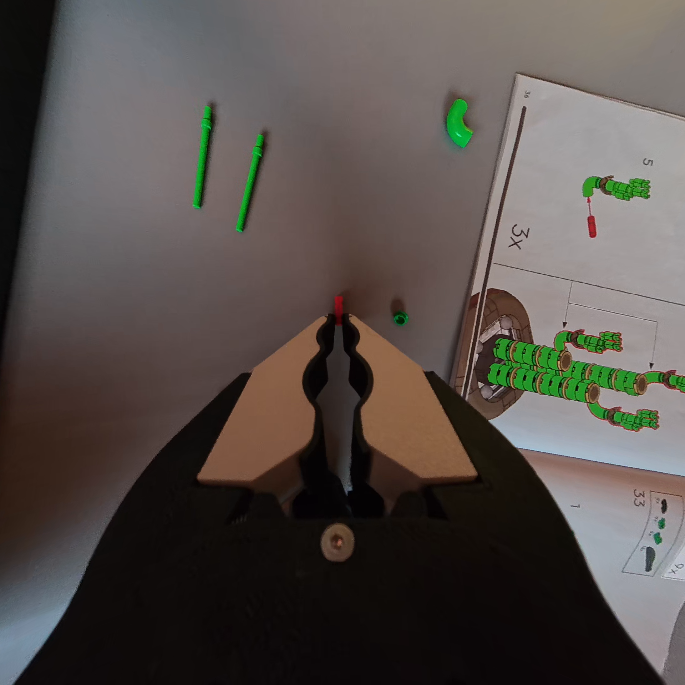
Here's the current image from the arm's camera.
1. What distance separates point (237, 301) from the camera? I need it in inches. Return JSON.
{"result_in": 6.0}
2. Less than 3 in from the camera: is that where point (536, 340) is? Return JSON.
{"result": false}
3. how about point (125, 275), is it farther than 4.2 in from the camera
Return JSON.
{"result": true}
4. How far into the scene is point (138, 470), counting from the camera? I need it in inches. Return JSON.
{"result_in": 6.1}
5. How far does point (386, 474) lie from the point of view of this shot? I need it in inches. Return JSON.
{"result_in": 2.7}
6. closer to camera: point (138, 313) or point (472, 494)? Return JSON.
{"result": "point (472, 494)"}
